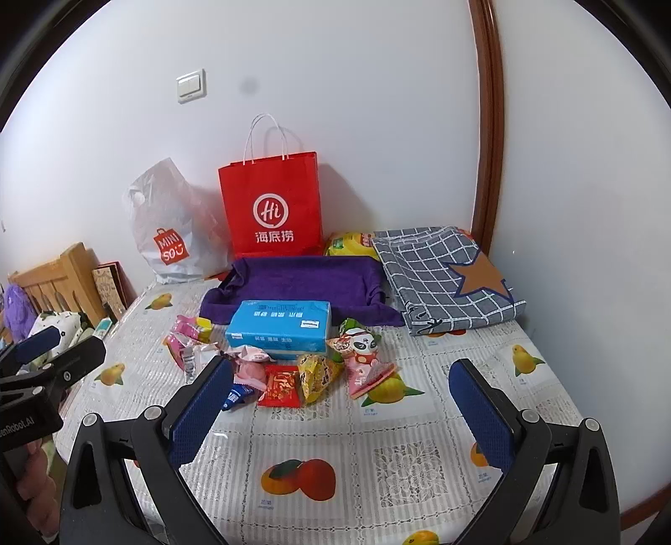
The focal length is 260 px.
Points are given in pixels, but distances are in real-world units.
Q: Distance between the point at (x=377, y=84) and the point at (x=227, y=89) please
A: 382 mm
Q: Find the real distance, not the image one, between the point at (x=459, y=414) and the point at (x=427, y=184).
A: 586 mm
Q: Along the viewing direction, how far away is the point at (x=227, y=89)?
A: 471 mm
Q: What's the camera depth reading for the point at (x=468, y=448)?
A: 238 mm
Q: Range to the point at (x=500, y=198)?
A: 600 mm
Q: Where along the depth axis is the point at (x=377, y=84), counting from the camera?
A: 495 mm
